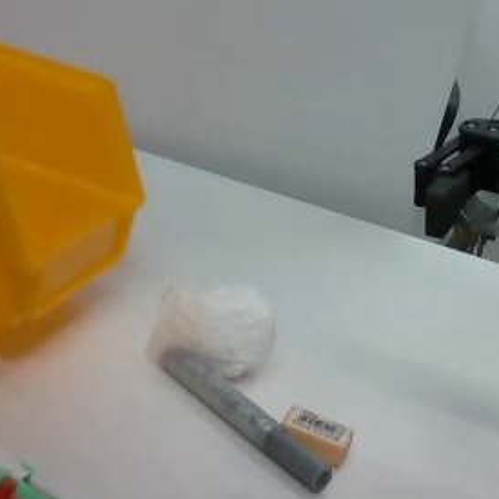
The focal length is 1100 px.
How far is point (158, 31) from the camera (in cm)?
93.8
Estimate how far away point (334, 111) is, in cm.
92.6
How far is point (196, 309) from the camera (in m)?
0.551
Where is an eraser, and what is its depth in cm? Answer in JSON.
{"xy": [327, 438], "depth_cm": 50.7}
